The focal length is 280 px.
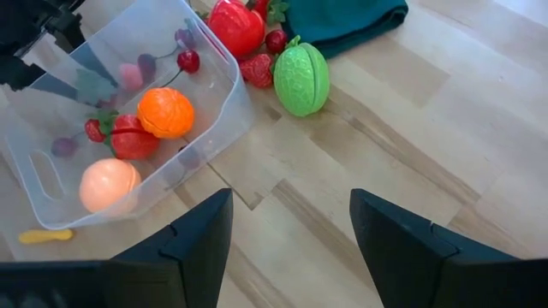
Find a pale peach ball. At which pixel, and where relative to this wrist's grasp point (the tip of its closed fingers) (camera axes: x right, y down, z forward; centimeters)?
[108, 186], offset (-15.6, 1.0, 13.5)

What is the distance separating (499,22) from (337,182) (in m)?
0.22

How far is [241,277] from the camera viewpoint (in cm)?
24.8

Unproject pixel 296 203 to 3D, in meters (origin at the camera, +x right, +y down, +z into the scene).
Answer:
(0.021, 0.045, 0.255)

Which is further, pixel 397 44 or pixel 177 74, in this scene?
pixel 177 74

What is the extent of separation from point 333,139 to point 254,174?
0.270ft

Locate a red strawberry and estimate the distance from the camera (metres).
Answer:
(129, 138), 0.259 metres

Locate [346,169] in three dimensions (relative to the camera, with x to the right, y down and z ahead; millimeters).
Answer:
(67, 15, 254)

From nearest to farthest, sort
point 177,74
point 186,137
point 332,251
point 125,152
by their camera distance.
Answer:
point 332,251 → point 125,152 → point 186,137 → point 177,74

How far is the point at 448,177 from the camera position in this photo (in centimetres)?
23.6

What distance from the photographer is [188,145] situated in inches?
8.97

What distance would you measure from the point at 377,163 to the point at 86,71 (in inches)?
11.31

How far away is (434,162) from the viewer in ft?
0.79

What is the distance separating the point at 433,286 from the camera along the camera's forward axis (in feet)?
0.20

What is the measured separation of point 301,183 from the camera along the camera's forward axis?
0.26 m

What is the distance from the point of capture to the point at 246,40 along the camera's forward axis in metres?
0.27

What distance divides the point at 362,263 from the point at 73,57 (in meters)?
0.31

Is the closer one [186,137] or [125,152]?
[125,152]

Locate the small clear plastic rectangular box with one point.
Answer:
(51, 174)

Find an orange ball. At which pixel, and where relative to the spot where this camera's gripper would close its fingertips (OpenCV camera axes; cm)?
[167, 112], offset (-10.7, -5.6, 14.4)

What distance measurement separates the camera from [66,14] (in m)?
0.27
